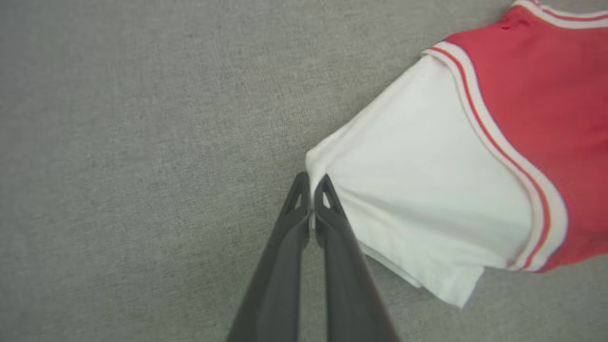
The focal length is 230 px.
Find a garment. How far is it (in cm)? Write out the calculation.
Pixel: (465, 164)
Opposite edges: (438, 44), (522, 269)
Span in pixels = √((522 − 438)² + (269 − 44)²) = 240 px
Real span ≈ 14.4 cm
Distance = focal length × real span ÷ span in pixels = 230 × 14.4 ÷ 240 = 13.8 cm
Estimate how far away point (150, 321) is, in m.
0.117
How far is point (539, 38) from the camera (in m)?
0.147
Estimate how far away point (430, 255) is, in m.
0.126
